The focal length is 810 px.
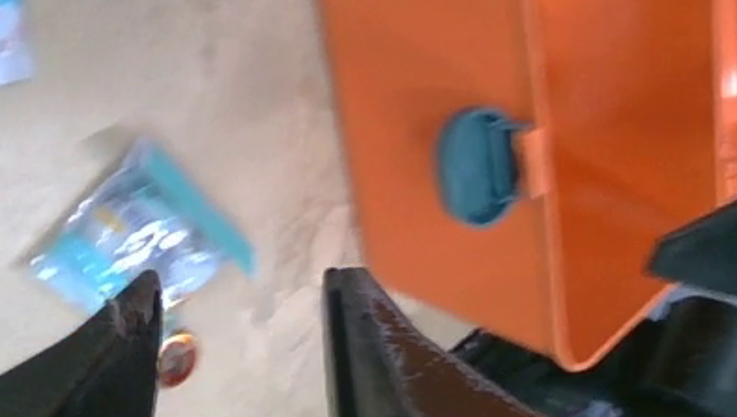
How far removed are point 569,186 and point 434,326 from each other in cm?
11.7

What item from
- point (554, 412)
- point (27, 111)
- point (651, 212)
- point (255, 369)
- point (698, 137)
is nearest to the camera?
point (27, 111)

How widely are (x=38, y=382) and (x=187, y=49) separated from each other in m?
0.27

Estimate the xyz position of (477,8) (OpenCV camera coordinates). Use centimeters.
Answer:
(4.1, -7.7, 30.9)

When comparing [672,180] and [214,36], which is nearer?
[214,36]

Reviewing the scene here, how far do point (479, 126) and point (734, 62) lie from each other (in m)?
0.33

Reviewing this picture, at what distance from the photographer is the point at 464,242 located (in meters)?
0.37

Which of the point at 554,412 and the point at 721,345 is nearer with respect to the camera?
the point at 721,345

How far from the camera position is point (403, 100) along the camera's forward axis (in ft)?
1.18

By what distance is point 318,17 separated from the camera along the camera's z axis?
38.6 centimetres

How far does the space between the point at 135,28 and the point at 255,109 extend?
0.07 meters

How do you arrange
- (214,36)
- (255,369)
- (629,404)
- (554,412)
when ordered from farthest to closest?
(554,412), (629,404), (255,369), (214,36)

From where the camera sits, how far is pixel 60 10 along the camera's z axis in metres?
0.30

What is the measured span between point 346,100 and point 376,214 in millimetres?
61

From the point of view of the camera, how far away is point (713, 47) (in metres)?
0.41

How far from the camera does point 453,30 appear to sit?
1.057ft

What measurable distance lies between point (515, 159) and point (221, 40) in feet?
0.45

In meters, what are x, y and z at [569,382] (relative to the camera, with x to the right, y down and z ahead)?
(0.129, 0.112, 0.547)

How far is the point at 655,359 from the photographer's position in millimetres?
490

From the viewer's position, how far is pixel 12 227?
30.1 cm

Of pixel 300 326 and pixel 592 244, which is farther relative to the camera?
pixel 592 244

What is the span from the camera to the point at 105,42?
31.2 centimetres

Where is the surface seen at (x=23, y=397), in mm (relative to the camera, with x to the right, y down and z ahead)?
(-38, 21, 86)
